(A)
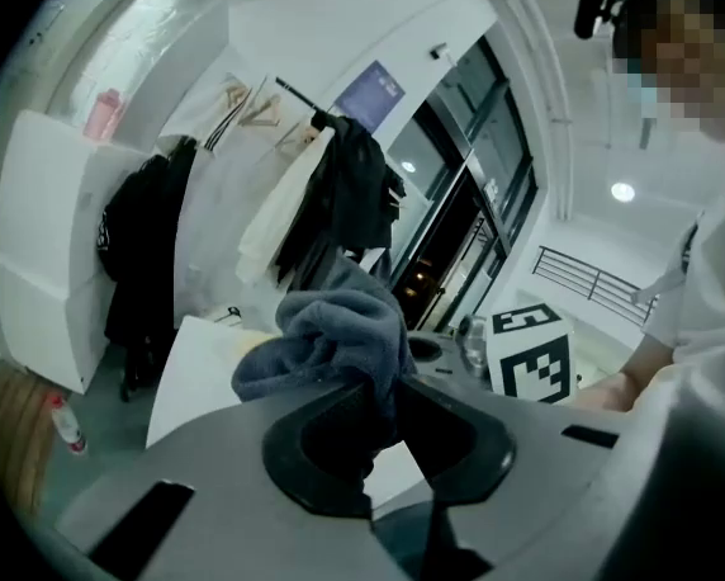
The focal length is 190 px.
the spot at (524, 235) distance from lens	3.1 m
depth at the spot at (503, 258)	3.3 m
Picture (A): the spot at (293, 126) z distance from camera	0.7 m
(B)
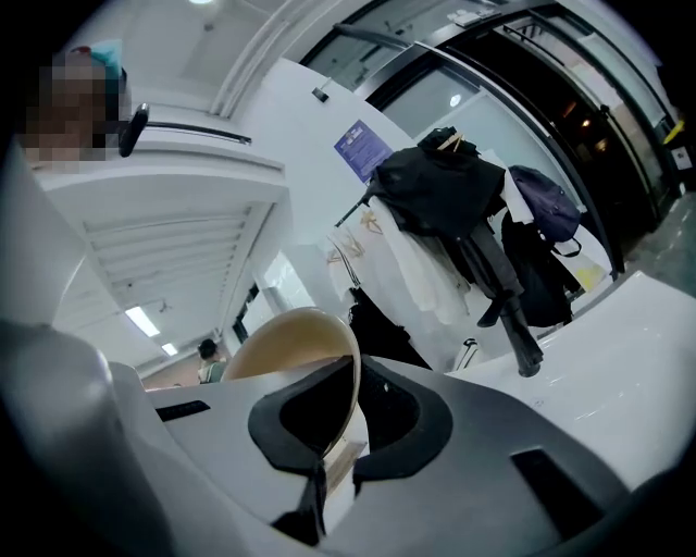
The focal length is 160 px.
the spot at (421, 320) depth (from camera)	1.1 m
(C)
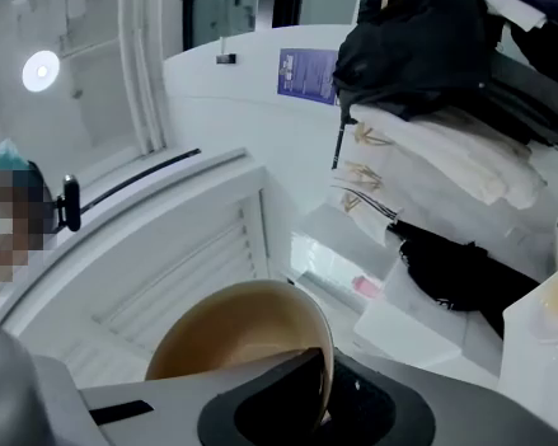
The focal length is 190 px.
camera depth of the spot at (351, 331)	1.2 m
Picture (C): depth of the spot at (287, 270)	2.3 m
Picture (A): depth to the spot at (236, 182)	0.8 m
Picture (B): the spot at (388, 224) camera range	0.7 m
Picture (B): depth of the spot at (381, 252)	1.1 m
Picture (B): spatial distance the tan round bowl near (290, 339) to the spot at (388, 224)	0.7 m
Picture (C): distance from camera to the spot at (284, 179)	1.6 m
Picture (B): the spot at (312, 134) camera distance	1.2 m
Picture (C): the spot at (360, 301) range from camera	1.1 m
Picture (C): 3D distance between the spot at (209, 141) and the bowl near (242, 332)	2.5 m
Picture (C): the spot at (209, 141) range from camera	2.2 m
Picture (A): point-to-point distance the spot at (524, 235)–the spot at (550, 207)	1.5 m
